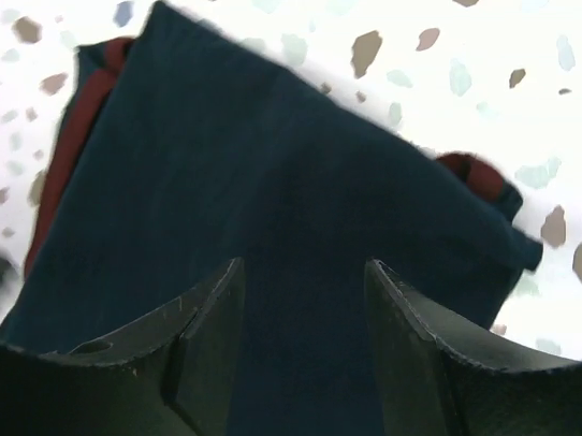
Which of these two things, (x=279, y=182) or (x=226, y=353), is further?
(x=279, y=182)

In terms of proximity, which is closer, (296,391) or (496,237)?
(496,237)

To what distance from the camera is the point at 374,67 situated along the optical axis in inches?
8.76

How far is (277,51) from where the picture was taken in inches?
9.25

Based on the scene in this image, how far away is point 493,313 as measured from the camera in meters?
0.20

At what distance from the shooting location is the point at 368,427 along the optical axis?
22.6cm

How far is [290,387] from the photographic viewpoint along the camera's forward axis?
234 millimetres

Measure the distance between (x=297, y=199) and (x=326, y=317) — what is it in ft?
0.21

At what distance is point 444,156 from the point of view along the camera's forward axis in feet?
0.71

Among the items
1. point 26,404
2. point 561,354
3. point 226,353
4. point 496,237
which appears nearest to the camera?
point 26,404

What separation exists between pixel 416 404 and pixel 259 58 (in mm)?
193

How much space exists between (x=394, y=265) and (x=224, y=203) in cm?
9.8

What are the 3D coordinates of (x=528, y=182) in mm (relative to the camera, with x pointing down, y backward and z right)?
(-18, -209, 121)

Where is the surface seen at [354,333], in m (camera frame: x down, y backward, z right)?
(0.062, -0.224, 0.034)

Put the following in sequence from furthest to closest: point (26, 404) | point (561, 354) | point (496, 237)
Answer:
1. point (561, 354)
2. point (496, 237)
3. point (26, 404)

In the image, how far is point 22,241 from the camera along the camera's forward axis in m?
0.30

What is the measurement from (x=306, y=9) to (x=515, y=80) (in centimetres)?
11.5

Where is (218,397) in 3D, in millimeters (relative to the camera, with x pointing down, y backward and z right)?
(46, -108, -18)

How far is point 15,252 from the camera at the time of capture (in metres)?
0.30

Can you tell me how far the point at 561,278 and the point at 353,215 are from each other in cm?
11.2

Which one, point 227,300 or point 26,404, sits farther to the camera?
point 227,300

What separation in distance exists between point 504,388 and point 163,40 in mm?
240

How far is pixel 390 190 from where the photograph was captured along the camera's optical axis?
206mm
